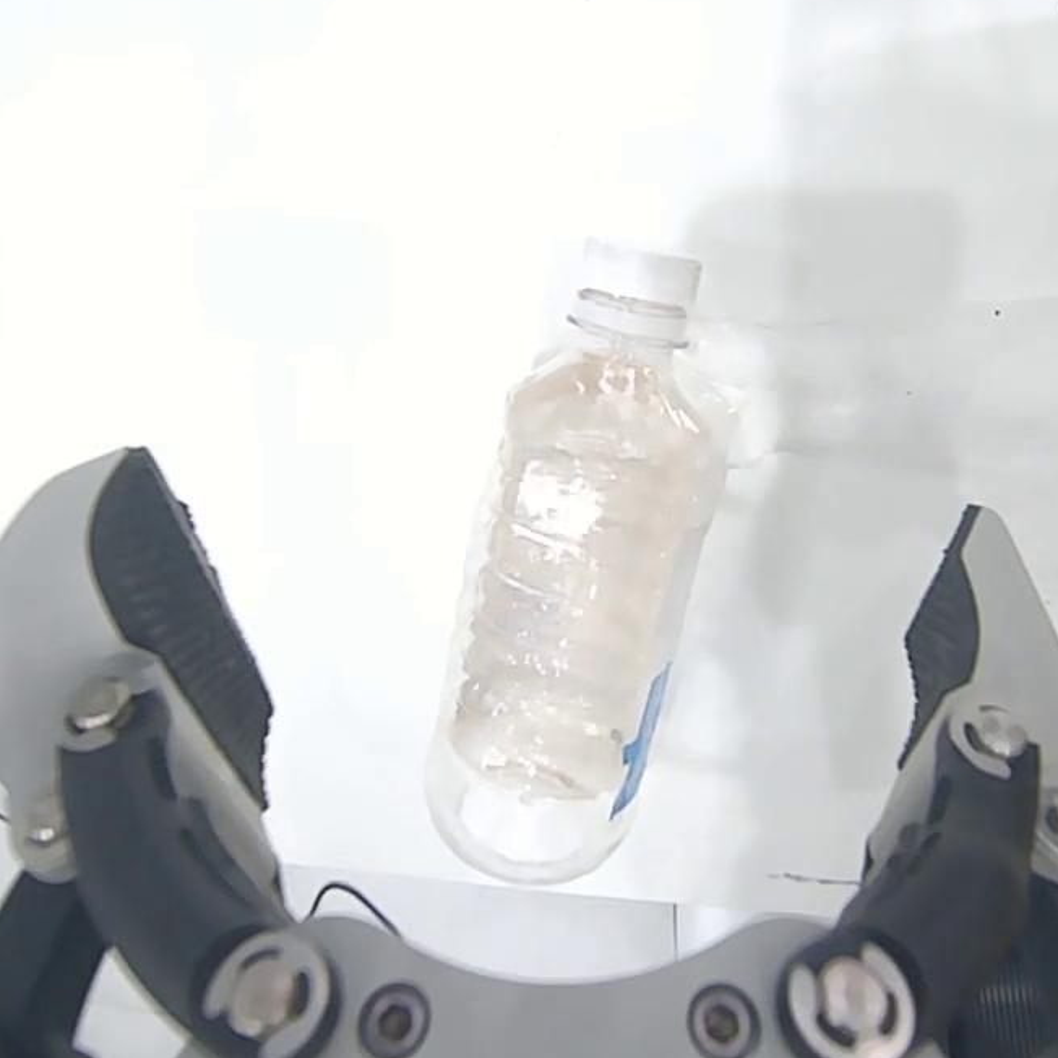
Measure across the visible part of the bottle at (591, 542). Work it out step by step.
Real size ≈ 18.4 cm
Edges: (516, 879), (656, 256)
Size in the image = sqrt((656 - 516)^2 + (879 - 256)^2) = 639 px
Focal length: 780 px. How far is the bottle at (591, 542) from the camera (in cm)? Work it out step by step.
Depth = focal length * real size / size in the image = 780 * 18.4 / 639 = 22.5 cm
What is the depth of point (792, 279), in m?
0.220
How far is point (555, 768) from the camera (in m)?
0.213
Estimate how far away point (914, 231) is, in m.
0.211
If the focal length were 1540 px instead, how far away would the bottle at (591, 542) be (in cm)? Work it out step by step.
Depth = focal length * real size / size in the image = 1540 * 18.4 / 639 = 44.3 cm
